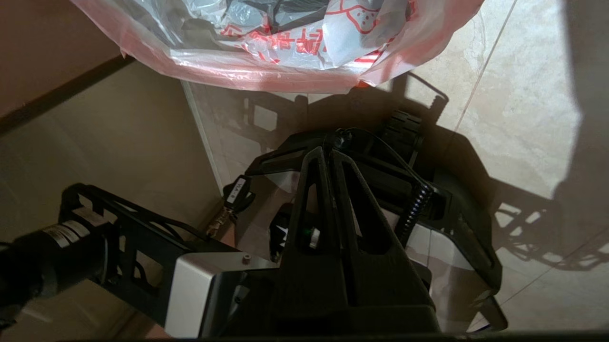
From where the camera sits, does point (483, 296) lie nearer than point (558, 293)? Write 1 for yes and 0 for no.
=> 1
Does the camera see point (334, 122) from a shorter distance than point (483, 104)? Write 1 for yes and 0 for no.
=> 0
Distance from camera to point (78, 152): does it exceed 1000 millimeters? Write 1 for yes and 0 for no.
=> 0
what is distance of point (141, 181) to the camera
=> 769 millimeters
what depth is point (502, 166) at
=> 533 millimeters
Measure how far point (334, 122) and point (483, 104) are from each other.
=> 276 millimeters
Now find how far point (502, 166) is from point (483, 296).
=> 228 millimeters
